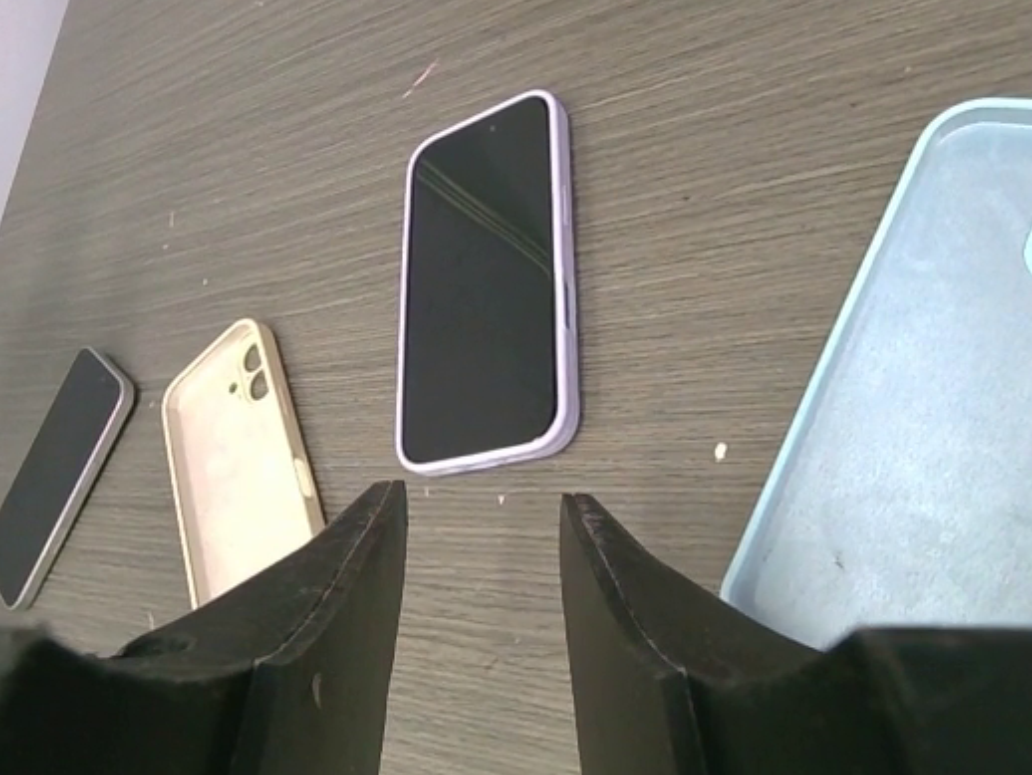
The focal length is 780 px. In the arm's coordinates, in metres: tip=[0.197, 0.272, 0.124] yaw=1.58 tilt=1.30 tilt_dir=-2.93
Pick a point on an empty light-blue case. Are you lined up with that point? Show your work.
Empty light-blue case: pixel (959, 365)
Spot straight below the gripper: (692, 589)
Offset right in the picture ≈ 0.080 m
Offset up in the picture ≈ 0.053 m
Picture right, in the arm's axes = (cos(yaw), sin(yaw)) = (cos(1.58), sin(1.58)) = (-0.009, 1.000)
Picture up, in the arm's axes = (-sin(yaw), cos(yaw)) = (-1.000, -0.009)
Move = offset right * picture right + offset up * picture up = 0.080 * (-0.009, 1.000) + 0.053 * (-1.000, -0.009) = (-0.054, 0.080) m
Goal = tip + move = (0.197, 0.272) + (-0.054, 0.080) = (0.143, 0.352) m
Distance to move = sqrt((-0.054)^2 + 0.080^2) = 0.097 m
Lined up (within 0.02 m)? 0.097 >= 0.02, so no
